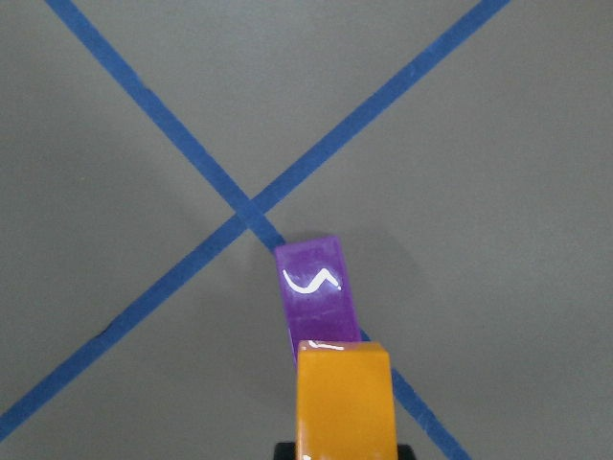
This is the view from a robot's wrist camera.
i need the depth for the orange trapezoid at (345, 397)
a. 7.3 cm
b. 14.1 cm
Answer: b
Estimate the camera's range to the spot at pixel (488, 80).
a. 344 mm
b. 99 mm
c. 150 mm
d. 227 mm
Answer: d
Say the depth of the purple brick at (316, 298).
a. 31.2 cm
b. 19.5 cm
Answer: b
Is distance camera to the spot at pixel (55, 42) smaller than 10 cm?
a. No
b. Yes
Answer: a
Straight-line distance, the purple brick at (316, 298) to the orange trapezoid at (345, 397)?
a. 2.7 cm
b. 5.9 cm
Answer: b
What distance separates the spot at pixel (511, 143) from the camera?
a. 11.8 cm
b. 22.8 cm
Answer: b
